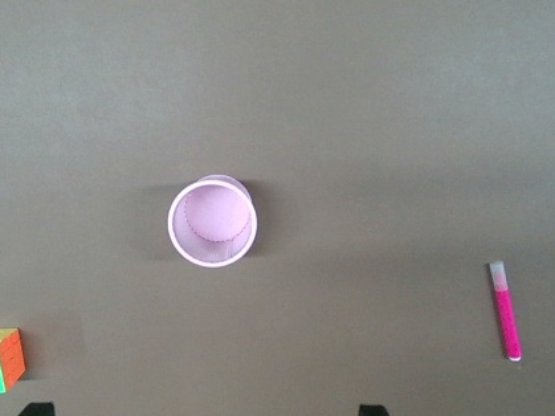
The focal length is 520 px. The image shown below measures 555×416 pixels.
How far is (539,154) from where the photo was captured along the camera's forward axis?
0.627 m

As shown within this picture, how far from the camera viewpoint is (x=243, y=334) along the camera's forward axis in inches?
25.11

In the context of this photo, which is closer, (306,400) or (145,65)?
(145,65)

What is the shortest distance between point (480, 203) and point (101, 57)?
475mm

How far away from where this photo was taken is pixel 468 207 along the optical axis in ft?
2.071

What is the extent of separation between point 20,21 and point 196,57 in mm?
204

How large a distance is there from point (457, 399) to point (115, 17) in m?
0.627

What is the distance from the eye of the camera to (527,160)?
2.059ft

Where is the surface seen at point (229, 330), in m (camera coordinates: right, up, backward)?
(-0.060, -0.155, -0.636)

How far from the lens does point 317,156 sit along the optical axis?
61.3cm

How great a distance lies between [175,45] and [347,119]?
0.214 meters

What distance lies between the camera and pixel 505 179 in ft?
2.064

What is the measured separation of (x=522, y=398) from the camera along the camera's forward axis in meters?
0.670

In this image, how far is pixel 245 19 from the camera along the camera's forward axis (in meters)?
0.587

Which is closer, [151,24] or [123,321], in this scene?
[151,24]

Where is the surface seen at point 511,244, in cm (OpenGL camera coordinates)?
(28.3, -4.5, -64.1)

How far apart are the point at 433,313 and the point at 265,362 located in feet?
0.720

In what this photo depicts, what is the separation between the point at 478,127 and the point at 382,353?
11.63 inches

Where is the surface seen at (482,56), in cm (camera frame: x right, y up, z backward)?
(23.0, 17.0, -60.8)

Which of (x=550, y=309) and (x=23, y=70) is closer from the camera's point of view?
(x=23, y=70)

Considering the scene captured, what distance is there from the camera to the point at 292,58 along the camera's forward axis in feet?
1.956
